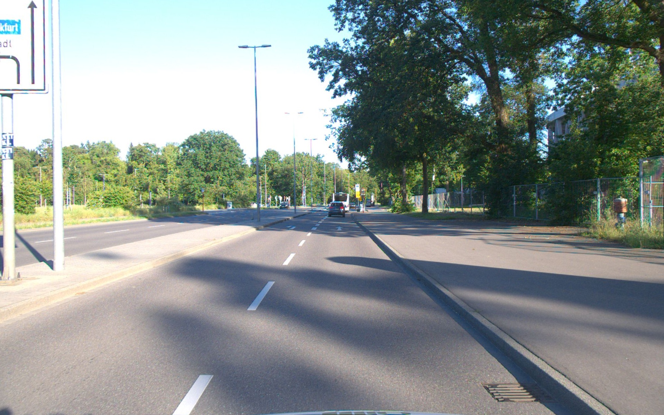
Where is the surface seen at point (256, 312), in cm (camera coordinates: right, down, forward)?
(-114, 145, 785)

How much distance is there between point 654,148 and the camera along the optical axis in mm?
22501

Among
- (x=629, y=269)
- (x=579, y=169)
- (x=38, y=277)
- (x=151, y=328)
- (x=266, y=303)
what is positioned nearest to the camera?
(x=151, y=328)

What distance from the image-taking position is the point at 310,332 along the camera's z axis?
674cm

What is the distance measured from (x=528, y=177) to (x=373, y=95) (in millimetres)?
12573

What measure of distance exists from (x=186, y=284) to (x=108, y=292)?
55.7 inches

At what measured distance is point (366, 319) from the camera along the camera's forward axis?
298 inches

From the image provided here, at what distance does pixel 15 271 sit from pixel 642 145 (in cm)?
2784

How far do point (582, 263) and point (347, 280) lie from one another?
5.07 m

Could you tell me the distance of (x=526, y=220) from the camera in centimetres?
3036

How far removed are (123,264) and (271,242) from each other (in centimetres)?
931

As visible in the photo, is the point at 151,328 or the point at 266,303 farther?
the point at 266,303

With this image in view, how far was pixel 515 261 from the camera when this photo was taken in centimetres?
1270

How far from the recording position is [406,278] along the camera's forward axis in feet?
38.1

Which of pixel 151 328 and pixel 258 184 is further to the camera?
pixel 258 184

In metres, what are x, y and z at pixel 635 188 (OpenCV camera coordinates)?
(12.12, -0.58, 22.69)

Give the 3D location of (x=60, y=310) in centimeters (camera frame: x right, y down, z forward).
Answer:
(-396, 144, 797)

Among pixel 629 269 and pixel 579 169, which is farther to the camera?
pixel 579 169

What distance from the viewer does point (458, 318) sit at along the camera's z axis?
25.3 ft

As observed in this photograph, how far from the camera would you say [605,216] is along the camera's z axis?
22674 millimetres

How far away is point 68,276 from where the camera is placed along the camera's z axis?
33.6 ft

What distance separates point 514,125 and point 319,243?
853 inches

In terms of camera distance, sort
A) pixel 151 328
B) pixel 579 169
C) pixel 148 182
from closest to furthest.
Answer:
1. pixel 151 328
2. pixel 579 169
3. pixel 148 182
